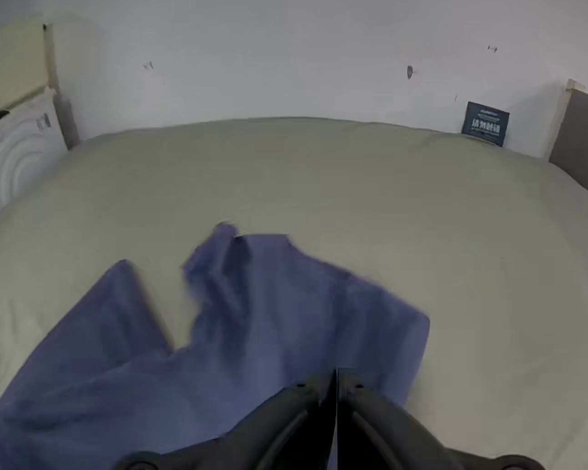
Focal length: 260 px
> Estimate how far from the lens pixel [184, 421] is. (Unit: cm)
Its depth is about 15.6 cm.
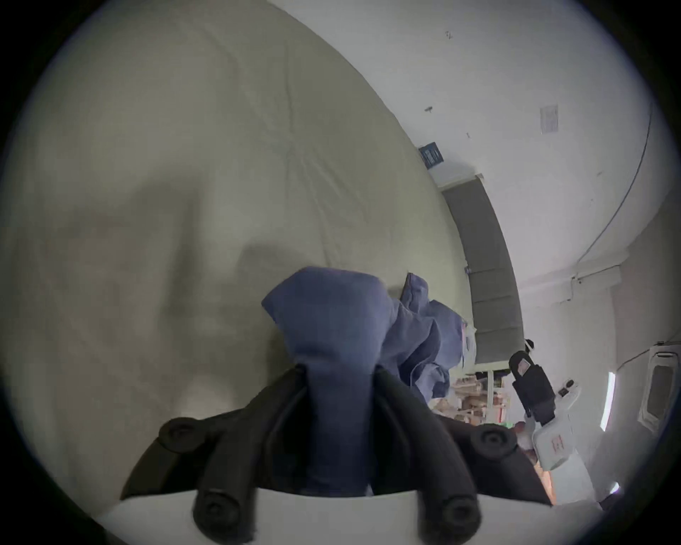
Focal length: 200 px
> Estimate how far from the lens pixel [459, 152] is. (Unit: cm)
Its depth is about 97.5 cm.
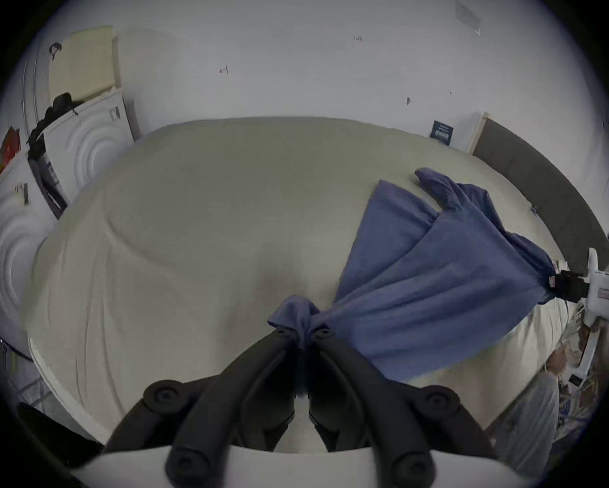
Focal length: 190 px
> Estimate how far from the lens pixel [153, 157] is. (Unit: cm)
Its depth is about 44.9 cm.
